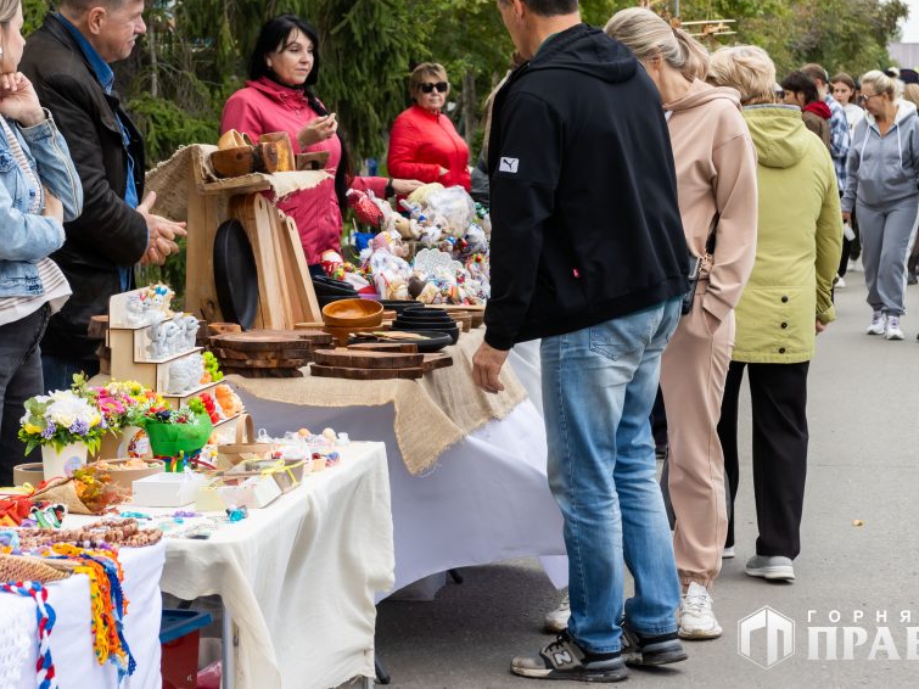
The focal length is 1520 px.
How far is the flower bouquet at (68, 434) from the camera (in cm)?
352.1
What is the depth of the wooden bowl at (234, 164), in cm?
502.3
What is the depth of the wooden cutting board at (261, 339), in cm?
462.1
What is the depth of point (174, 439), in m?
3.717
